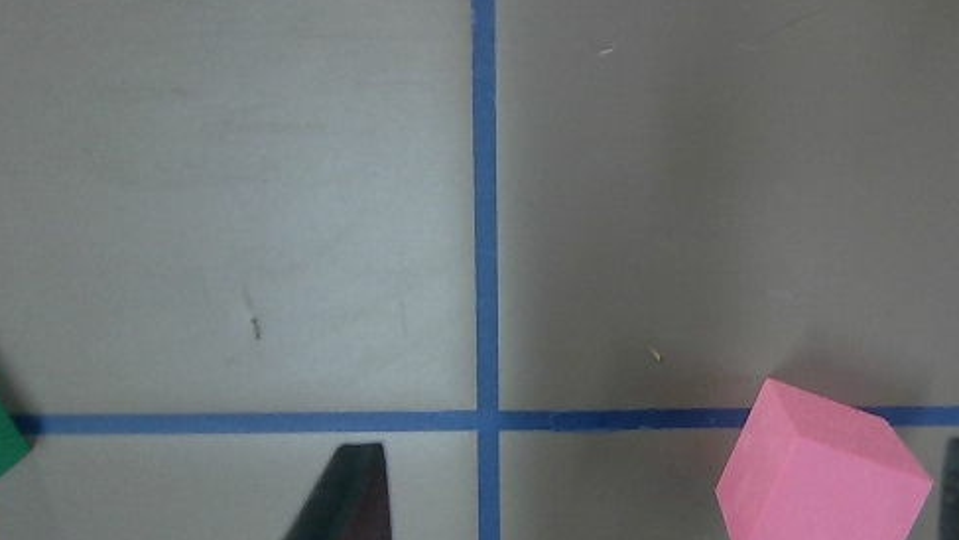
Would the gripper fingertips overshoot the pink foam cube located at (824, 489) given a forward move of 400 mm?
yep
To line up with the pink foam cube located at (824, 489), does the gripper go right or left?
right
Avoiding the pink foam cube located at (824, 489): gripper up or down in frame?
up
